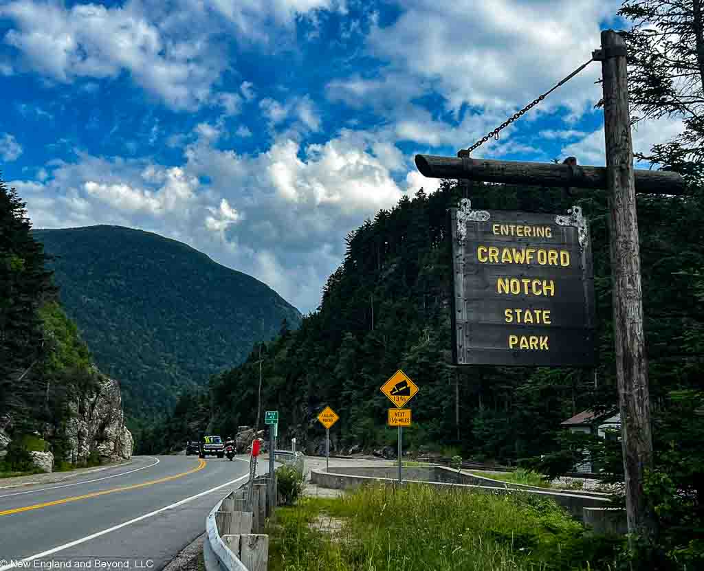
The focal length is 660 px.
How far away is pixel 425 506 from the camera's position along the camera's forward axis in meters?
10.8

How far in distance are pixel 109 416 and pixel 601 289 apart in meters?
49.9

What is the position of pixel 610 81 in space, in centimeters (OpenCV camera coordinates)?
(310, -245, 792)

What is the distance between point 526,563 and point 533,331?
2566 millimetres

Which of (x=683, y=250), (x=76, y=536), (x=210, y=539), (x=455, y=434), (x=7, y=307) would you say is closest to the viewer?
(x=210, y=539)

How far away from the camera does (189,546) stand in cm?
1049

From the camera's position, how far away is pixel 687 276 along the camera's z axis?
1233cm

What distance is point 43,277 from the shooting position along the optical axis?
1857 inches

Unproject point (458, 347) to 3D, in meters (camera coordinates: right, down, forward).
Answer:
(1.16, 0.67, 7.19)

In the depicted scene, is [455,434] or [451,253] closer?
[451,253]

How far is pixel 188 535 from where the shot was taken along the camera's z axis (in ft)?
38.4

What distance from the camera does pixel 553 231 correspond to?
772cm

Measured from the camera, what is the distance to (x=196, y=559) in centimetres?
932

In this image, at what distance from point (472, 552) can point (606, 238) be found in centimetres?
1197

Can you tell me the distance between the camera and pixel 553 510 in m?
12.3

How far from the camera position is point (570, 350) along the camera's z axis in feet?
24.7

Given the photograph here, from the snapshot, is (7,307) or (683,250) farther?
(7,307)

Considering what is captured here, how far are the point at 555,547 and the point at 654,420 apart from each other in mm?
1986

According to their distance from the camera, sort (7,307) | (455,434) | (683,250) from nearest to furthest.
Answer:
(683,250) < (7,307) < (455,434)

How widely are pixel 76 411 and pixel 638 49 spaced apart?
4433 cm

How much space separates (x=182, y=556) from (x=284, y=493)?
6605 mm

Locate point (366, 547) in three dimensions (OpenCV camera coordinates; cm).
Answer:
(17, 317, 798)

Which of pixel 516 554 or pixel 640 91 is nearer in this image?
pixel 516 554
